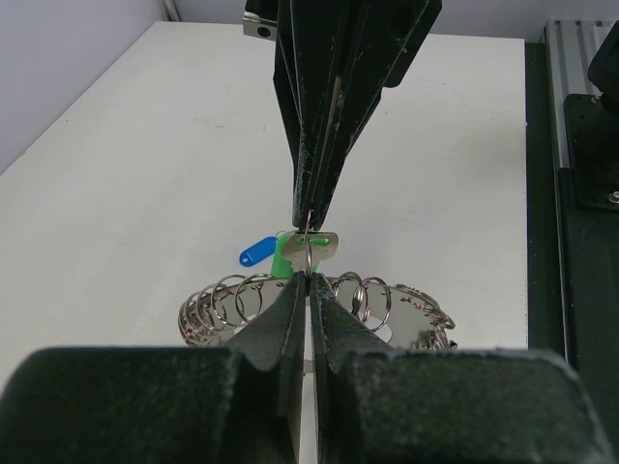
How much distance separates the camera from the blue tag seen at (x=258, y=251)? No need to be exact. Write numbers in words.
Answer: sixteen inches
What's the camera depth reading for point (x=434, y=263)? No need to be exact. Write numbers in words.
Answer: fifteen inches
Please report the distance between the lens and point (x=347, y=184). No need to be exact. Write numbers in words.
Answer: eighteen inches
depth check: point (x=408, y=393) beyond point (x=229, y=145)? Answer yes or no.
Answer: no
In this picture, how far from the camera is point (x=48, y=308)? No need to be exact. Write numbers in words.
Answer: sixteen inches
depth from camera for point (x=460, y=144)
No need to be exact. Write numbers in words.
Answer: nineteen inches
